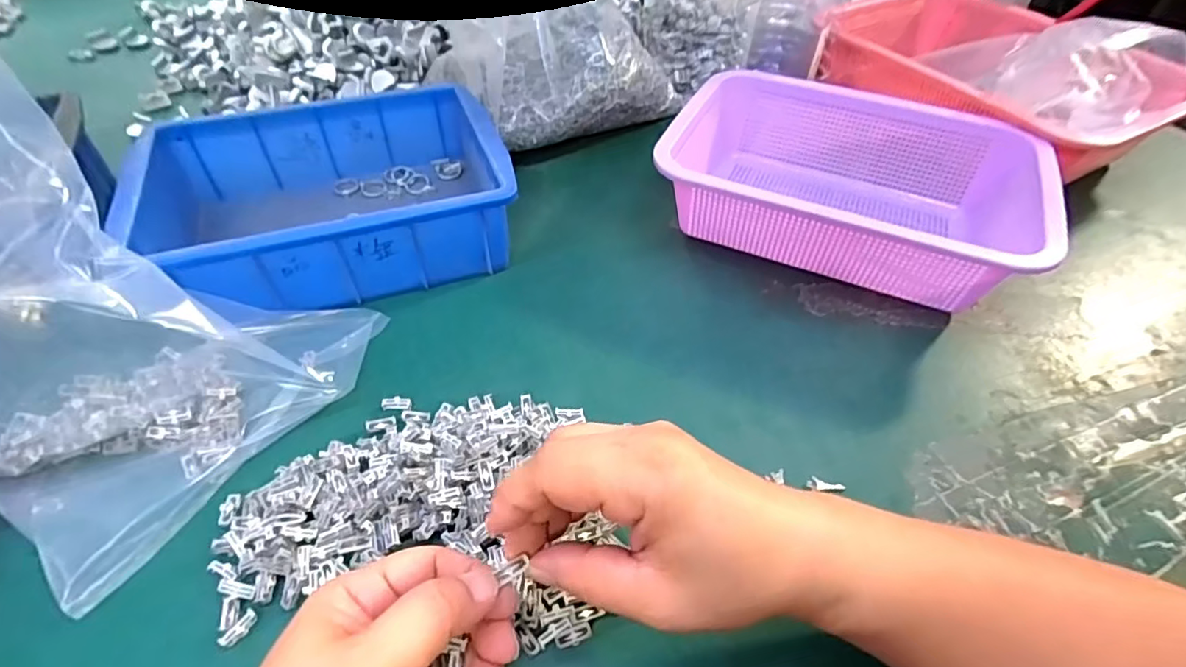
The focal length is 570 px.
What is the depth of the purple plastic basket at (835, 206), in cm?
44.9
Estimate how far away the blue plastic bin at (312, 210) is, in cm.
42.3
